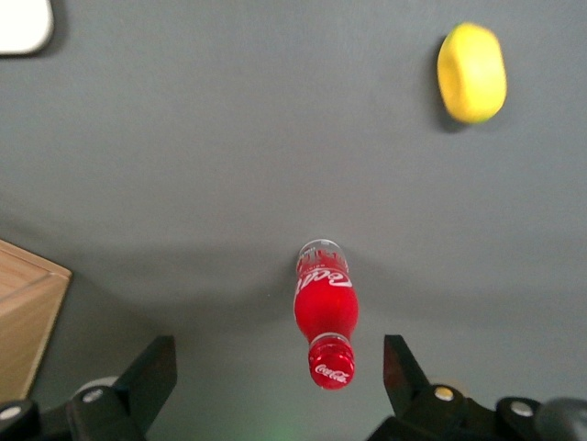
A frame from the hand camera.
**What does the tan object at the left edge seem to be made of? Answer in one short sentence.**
It seems to be made of wood.

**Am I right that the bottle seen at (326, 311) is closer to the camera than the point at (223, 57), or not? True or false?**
true

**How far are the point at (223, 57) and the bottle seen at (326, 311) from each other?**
254 millimeters or so.

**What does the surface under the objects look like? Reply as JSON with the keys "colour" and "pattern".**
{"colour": "grey", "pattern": "plain"}

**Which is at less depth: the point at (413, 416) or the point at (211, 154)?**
The nearer one is the point at (413, 416).

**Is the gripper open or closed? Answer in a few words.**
Open, jaws apart

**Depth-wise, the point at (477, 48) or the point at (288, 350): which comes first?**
That would be the point at (477, 48).

